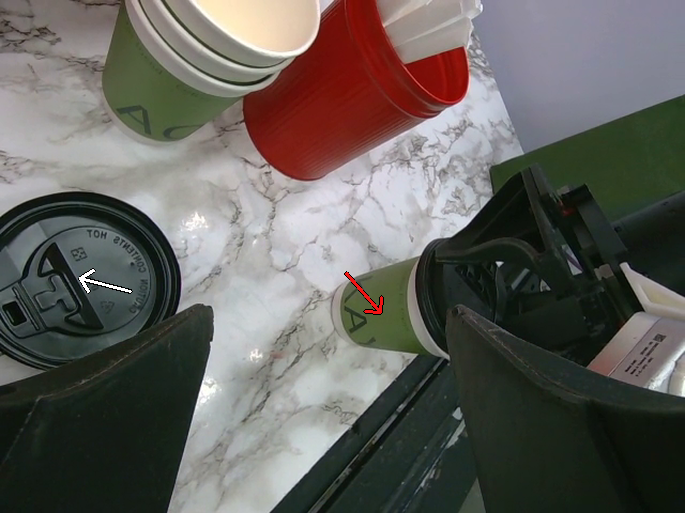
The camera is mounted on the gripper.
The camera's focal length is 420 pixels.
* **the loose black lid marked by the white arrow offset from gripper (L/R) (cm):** left: 13
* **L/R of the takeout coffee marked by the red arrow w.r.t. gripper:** right
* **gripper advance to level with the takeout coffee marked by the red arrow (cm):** 9
